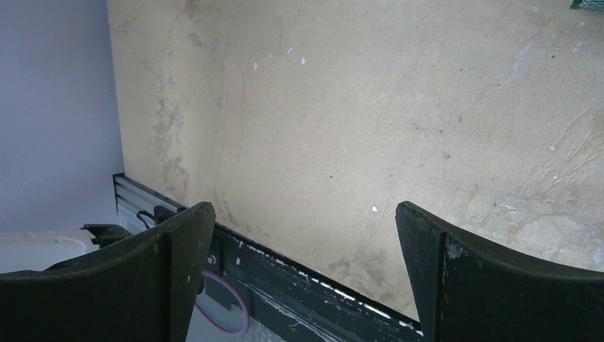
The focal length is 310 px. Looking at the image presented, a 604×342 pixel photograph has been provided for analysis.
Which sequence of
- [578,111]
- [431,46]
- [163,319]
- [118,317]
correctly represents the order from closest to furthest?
1. [118,317]
2. [163,319]
3. [578,111]
4. [431,46]

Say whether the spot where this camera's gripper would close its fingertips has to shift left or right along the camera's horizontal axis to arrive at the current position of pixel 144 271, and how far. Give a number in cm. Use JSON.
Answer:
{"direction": "left", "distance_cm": 4.5}

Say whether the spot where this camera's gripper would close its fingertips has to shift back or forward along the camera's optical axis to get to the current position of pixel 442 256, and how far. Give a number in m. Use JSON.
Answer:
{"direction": "back", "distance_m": 0.050}

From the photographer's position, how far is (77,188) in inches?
24.93

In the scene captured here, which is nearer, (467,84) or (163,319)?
(163,319)

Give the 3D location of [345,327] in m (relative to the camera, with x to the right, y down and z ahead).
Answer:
(0.042, 0.169, 0.341)

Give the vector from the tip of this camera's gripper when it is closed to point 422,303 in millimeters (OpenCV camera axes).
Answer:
(45, 33, -33)

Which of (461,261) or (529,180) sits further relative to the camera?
(529,180)

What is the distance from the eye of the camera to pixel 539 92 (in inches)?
7.89

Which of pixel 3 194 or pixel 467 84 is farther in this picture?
pixel 3 194

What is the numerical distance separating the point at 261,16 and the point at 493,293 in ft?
1.145

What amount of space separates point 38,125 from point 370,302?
0.647 m

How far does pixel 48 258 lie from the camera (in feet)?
1.170

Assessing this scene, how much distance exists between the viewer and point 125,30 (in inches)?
21.24

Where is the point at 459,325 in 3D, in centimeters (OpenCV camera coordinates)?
(4.4, 4.4, 8.8)

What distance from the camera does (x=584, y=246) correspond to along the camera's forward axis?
20.0cm

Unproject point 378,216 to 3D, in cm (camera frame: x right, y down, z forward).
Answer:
(6.8, 4.0, 29.3)

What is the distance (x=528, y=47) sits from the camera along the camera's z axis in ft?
0.655

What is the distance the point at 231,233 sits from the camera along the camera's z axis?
450mm

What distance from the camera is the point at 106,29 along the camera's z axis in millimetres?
593

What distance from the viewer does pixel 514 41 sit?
0.668 ft

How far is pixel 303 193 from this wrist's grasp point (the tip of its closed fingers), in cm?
19.8

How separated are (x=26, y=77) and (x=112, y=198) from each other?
0.918 ft

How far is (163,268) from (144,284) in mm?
11

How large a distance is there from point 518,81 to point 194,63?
1.270 feet

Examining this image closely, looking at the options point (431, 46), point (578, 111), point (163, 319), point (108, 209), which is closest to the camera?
point (163, 319)

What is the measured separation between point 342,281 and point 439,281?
0.248 m
